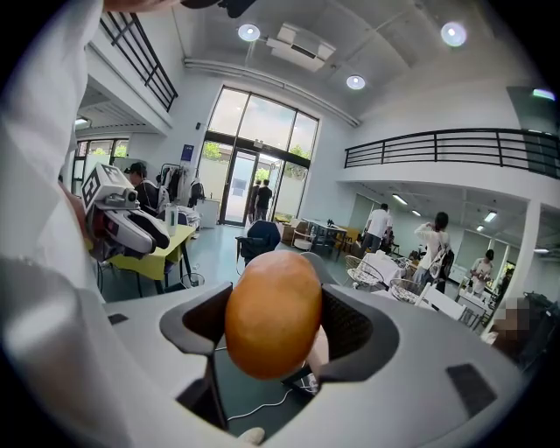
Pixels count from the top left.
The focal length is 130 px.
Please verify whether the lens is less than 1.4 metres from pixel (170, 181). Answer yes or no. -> no
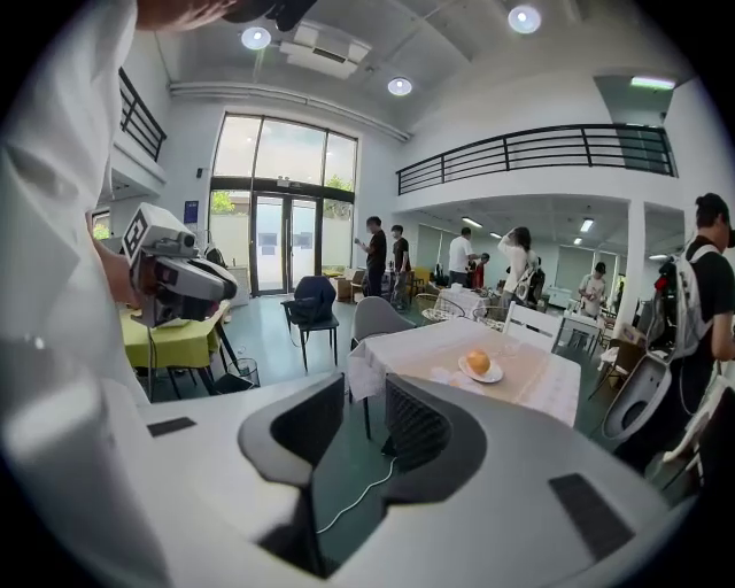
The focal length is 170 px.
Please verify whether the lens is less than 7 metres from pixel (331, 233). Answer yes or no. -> yes
